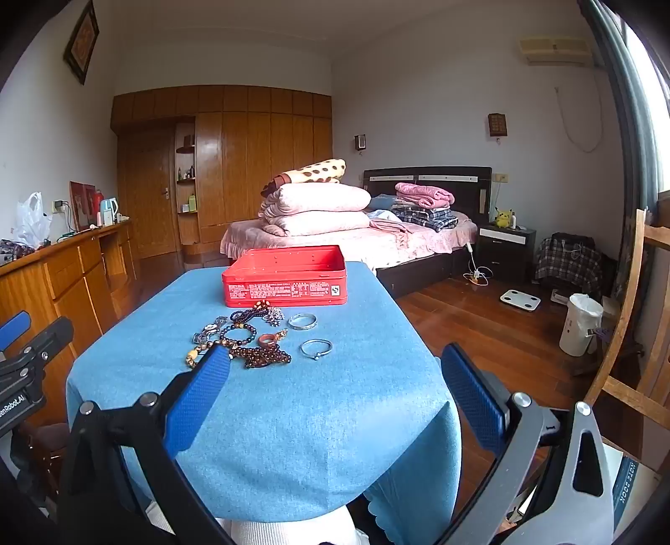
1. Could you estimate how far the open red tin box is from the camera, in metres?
0.47 m.
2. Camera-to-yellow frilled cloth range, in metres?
I don't see any yellow frilled cloth in this image.
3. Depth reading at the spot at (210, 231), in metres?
3.34 m.
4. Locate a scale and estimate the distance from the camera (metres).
(519, 300), 1.53 m
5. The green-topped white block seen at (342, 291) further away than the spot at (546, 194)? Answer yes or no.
I can't see the green-topped white block here.
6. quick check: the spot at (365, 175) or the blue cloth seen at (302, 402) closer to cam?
The blue cloth seen at (302, 402).
